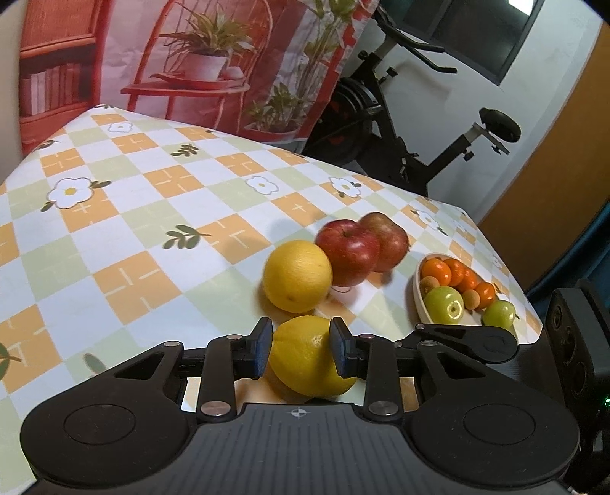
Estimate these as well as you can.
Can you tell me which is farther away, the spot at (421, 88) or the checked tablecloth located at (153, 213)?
spot at (421, 88)
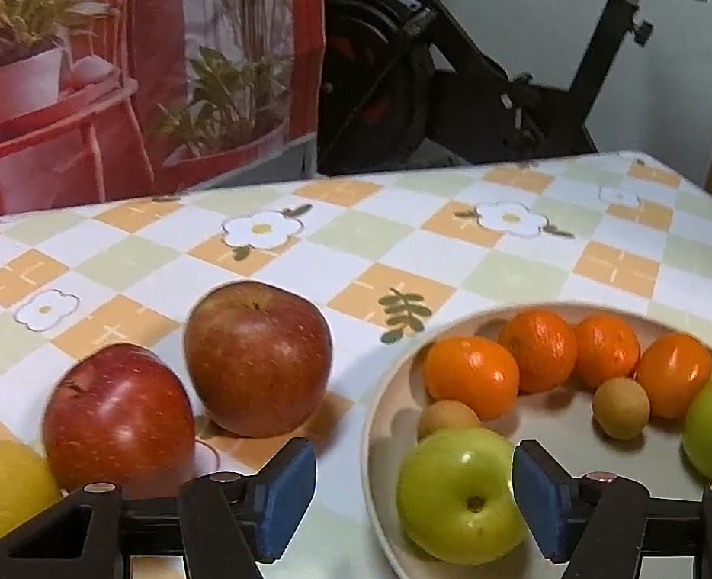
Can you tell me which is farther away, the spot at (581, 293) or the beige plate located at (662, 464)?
spot at (581, 293)
